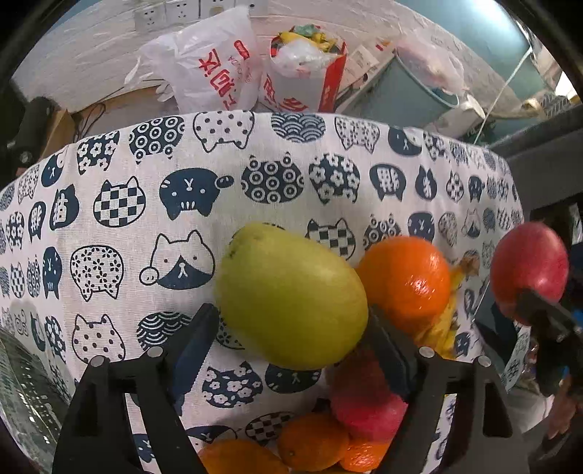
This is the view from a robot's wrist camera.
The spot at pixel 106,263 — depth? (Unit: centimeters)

10.4 cm

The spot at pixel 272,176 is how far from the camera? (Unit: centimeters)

14.3 cm

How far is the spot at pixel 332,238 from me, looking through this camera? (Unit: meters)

0.156 m

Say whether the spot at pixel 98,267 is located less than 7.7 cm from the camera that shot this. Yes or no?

No

